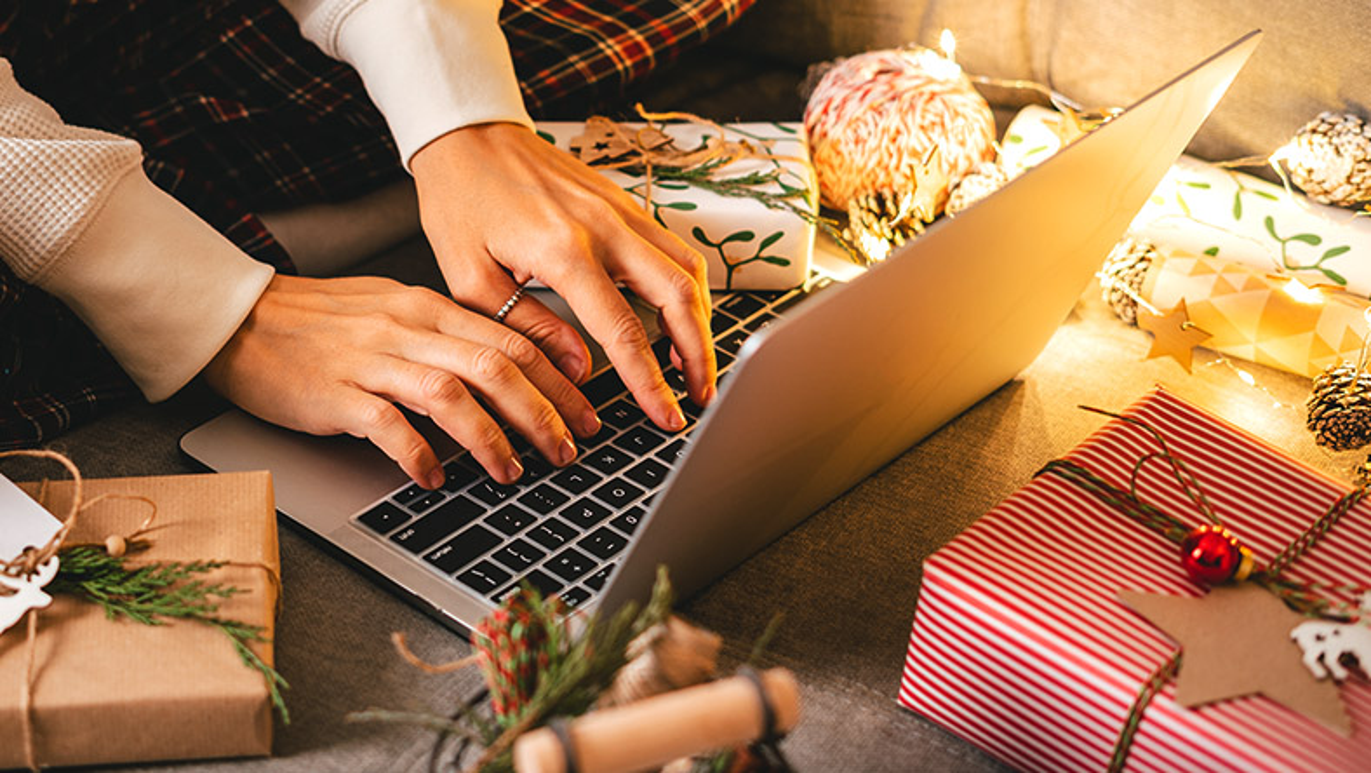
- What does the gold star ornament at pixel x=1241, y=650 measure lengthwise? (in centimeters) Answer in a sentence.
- It comes to about 9 centimetres.
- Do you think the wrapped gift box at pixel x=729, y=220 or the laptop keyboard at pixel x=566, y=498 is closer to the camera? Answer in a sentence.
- The laptop keyboard is in front.
